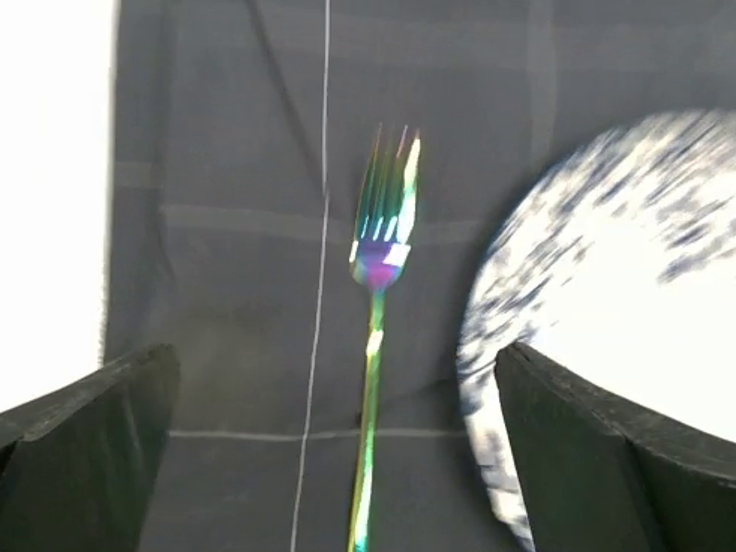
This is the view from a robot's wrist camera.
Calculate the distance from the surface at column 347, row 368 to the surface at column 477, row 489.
0.075 m
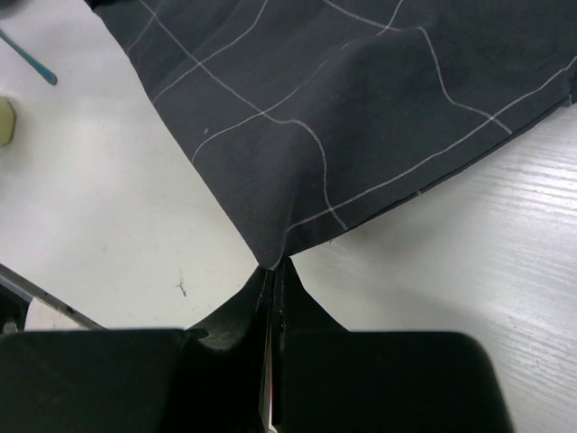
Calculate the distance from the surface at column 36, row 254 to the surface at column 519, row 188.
0.464 m
